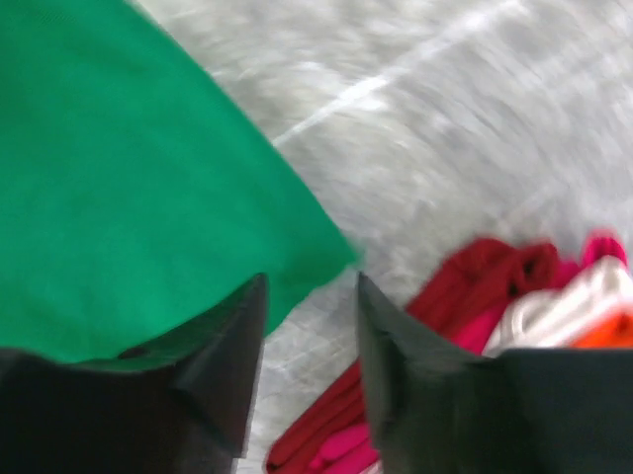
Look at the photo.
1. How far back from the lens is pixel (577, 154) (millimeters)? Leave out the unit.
233
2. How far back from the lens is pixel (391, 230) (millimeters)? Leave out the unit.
214
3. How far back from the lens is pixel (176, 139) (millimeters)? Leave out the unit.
158
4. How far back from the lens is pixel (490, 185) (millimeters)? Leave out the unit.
222
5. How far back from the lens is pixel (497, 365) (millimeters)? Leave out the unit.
33
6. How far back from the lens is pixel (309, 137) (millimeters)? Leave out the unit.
186
